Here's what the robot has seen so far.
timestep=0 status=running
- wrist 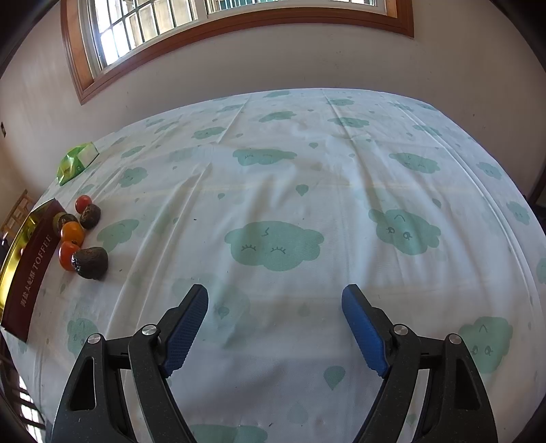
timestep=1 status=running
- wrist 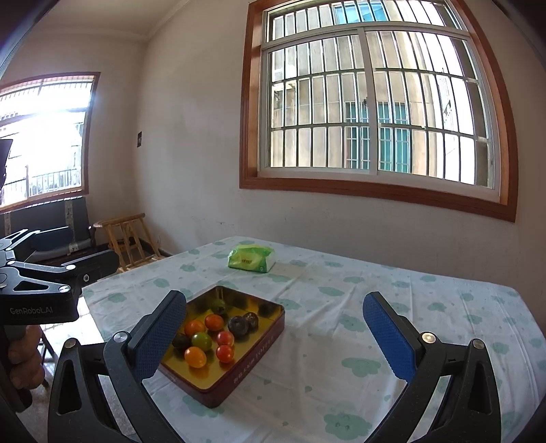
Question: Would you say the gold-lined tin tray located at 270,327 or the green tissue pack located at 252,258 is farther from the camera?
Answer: The green tissue pack

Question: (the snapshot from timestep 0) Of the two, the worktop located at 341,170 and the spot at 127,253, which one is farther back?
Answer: The worktop located at 341,170

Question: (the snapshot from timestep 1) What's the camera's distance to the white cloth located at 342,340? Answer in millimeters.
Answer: Around 345 mm

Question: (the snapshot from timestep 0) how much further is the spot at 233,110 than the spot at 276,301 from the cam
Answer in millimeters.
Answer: Around 252 mm

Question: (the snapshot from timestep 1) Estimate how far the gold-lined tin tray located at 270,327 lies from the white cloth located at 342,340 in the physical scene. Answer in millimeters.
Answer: Around 144 mm

